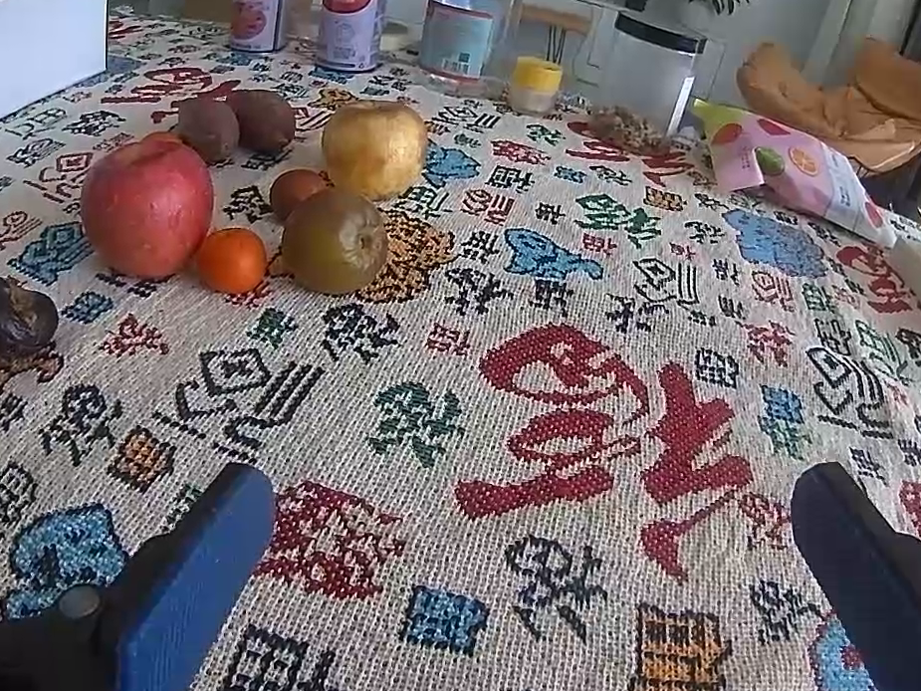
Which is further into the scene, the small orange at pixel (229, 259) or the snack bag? Of the pair the small orange at pixel (229, 259) and the snack bag, the one farther out is the snack bag.
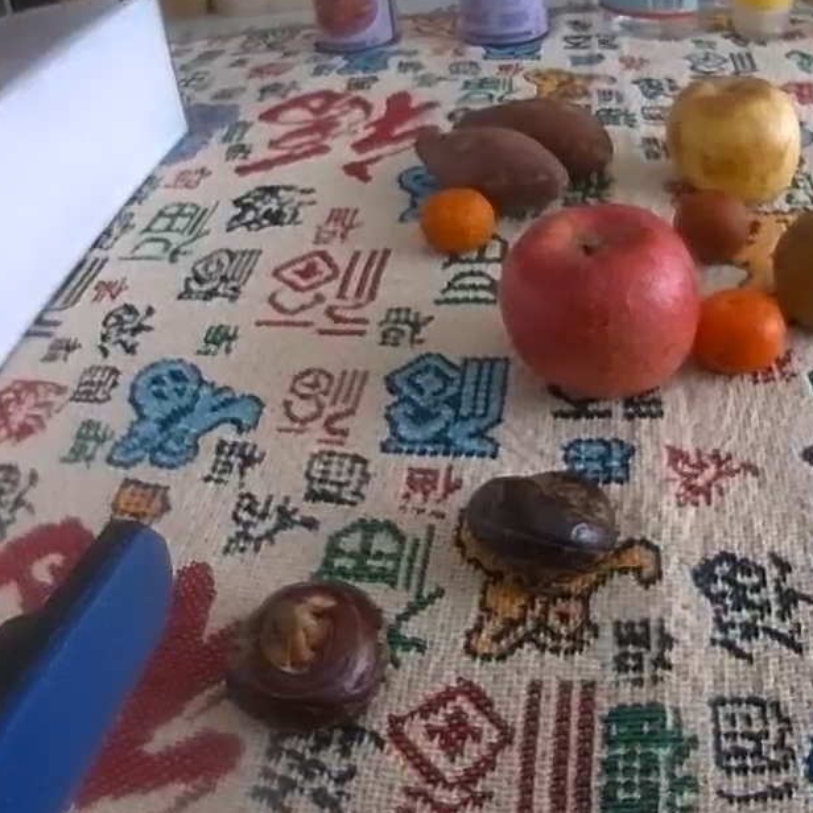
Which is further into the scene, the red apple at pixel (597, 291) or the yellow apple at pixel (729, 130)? Of the pair the red apple at pixel (597, 291) and the yellow apple at pixel (729, 130), the one farther out is the yellow apple.
